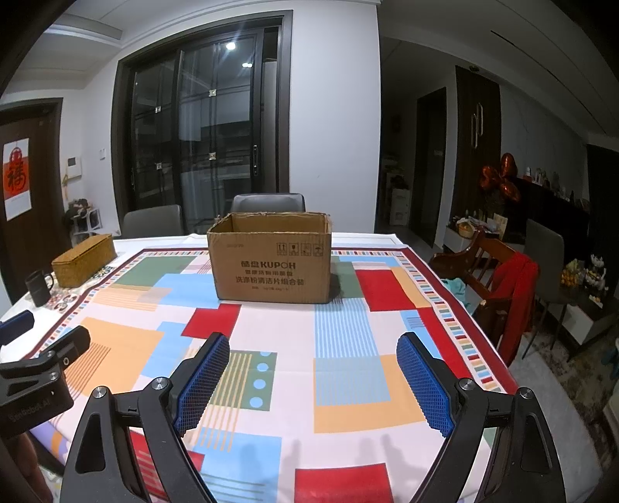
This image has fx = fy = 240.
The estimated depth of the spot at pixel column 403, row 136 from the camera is 3.404 metres.
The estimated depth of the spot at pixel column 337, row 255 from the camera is 0.705 metres.
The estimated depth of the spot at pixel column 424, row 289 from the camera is 0.525 metres.
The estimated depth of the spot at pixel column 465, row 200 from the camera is 2.229 metres.
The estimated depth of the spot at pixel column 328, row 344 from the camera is 0.374 metres.
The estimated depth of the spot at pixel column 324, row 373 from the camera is 0.318 metres.
